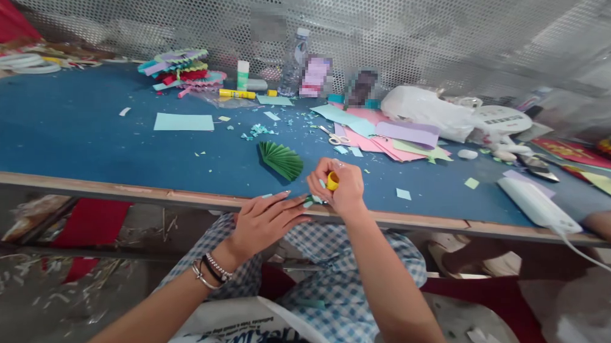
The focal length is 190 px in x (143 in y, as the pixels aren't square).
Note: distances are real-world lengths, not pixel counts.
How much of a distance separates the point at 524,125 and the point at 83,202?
6.436 feet

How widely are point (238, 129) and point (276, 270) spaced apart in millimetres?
909

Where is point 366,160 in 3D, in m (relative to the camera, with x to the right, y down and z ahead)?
(0.137, -0.034, 0.442)

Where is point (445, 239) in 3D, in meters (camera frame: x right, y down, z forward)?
(0.993, 0.636, 1.535)

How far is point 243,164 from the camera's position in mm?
330

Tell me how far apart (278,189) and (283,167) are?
0.170 feet

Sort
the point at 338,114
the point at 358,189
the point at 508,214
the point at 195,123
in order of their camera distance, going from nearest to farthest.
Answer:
the point at 358,189
the point at 195,123
the point at 508,214
the point at 338,114

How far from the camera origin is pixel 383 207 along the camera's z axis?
34.6 centimetres

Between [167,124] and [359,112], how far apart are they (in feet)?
1.831

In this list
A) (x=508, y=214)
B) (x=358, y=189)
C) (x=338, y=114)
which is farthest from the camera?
(x=338, y=114)

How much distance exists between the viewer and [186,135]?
348mm

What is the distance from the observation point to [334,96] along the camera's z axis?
0.703 metres

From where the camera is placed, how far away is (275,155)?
1.158ft

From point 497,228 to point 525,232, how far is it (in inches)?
2.66

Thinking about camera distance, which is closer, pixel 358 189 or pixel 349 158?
pixel 358 189

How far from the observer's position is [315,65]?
0.567 metres

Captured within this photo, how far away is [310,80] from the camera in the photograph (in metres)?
0.586

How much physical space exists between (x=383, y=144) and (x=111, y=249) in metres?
1.284

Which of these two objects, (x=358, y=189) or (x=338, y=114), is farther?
(x=338, y=114)

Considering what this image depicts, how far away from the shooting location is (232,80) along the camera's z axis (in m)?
0.617

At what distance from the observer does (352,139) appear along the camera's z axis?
1.625 ft

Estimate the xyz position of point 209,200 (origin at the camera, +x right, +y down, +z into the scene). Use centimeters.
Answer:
(-13.9, 5.4, 27.1)
